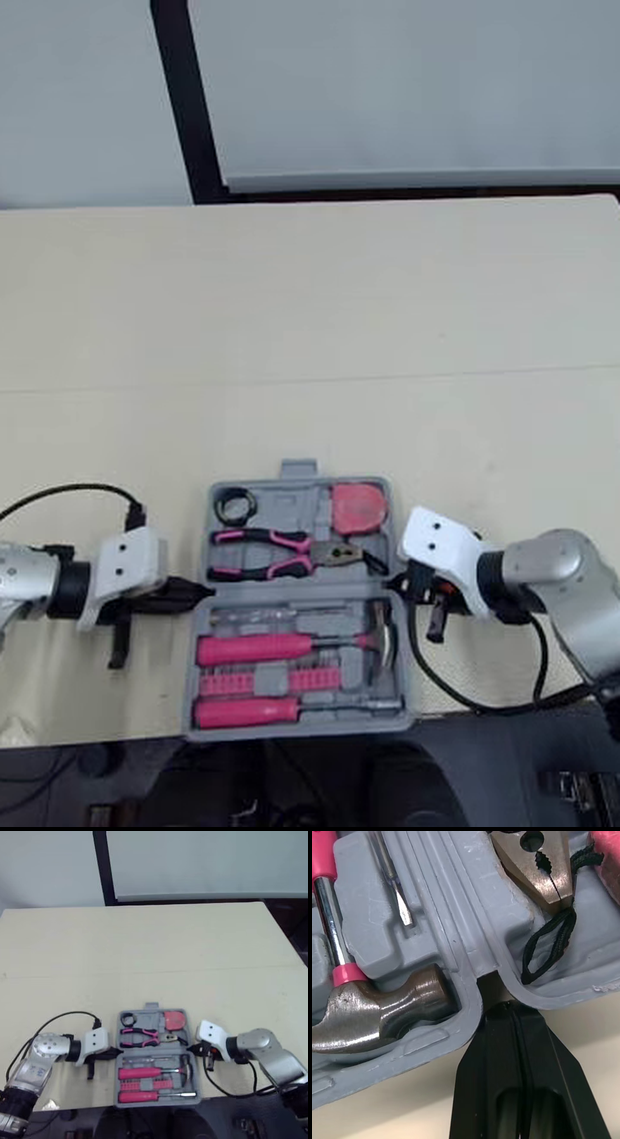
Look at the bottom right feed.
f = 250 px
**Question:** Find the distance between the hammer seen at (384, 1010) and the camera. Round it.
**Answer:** 9 centimeters

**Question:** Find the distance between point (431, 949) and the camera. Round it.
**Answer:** 10 centimeters

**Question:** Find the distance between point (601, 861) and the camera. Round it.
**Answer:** 9 centimeters

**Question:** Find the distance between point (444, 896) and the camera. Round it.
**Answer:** 10 centimeters

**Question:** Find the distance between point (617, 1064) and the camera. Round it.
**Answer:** 9 centimeters

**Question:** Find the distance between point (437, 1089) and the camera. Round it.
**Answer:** 10 centimeters

